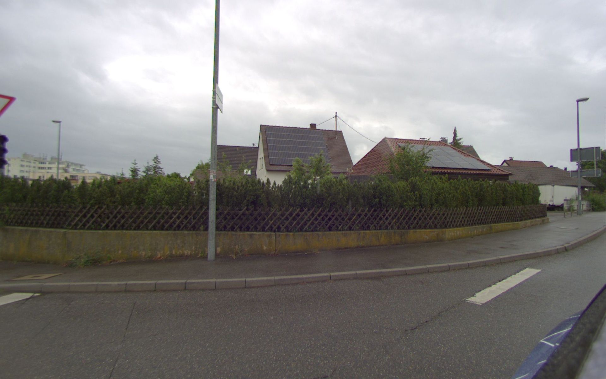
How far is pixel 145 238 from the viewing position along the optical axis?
738 cm

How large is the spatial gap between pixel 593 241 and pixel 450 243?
15.9 feet

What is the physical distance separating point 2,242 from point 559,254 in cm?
1400

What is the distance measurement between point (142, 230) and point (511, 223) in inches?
469

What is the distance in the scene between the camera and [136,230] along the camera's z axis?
7496 mm

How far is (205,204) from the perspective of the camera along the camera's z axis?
7786 mm

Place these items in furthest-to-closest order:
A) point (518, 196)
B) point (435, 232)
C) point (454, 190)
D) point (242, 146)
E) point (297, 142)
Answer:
1. point (242, 146)
2. point (297, 142)
3. point (518, 196)
4. point (454, 190)
5. point (435, 232)

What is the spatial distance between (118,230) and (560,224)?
16.4m

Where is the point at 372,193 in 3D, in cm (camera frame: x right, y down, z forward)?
(196, 19, 837)

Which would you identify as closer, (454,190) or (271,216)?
(271,216)

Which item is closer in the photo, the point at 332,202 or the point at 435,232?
the point at 332,202

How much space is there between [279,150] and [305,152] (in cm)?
274

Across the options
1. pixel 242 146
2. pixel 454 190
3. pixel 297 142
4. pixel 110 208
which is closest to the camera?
pixel 110 208

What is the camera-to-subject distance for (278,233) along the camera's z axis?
24.3ft

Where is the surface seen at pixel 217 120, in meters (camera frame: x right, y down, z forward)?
(-1.82, -1.39, 6.99)

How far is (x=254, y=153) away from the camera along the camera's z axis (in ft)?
174

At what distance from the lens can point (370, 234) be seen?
8.17 m

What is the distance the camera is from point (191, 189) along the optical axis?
26.5 ft

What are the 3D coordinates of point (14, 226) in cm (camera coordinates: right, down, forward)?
(-726, 101, 801)

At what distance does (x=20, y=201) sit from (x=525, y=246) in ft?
43.5

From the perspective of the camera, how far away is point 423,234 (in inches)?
341

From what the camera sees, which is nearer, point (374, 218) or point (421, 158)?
point (374, 218)

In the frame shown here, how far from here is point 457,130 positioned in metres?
44.2
